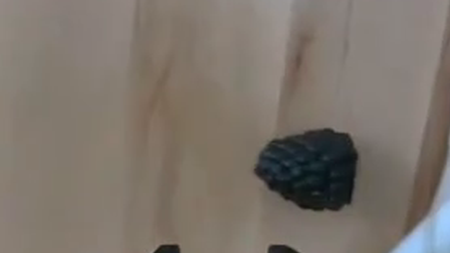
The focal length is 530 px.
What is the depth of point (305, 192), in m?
0.14
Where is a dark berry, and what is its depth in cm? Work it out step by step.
Location: (309, 167)
Endpoints: (254, 169), (355, 169)
Span in the image = 355 - 254 = 101 px
True span ≈ 2.8 cm
Depth = focal length * true span / span in the image = 530 * 2.8 / 101 = 14.7 cm
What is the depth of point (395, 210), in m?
0.16
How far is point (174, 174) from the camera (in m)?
0.16
